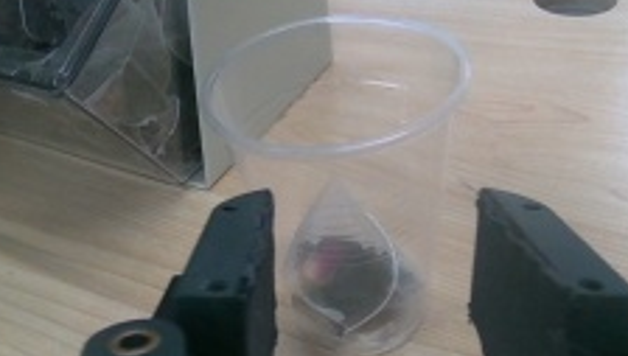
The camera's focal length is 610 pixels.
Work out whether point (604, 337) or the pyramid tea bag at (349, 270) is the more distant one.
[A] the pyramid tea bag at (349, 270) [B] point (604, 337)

[A] the pyramid tea bag at (349, 270)

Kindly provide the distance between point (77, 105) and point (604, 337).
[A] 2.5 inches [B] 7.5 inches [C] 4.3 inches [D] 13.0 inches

[B] 7.5 inches

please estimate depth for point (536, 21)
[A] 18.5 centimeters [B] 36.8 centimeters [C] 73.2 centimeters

[B] 36.8 centimeters

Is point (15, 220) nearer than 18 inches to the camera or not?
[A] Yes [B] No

[A] Yes

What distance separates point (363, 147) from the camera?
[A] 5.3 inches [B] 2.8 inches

[A] 5.3 inches

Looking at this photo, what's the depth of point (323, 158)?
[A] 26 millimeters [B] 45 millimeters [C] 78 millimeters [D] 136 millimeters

[D] 136 millimeters

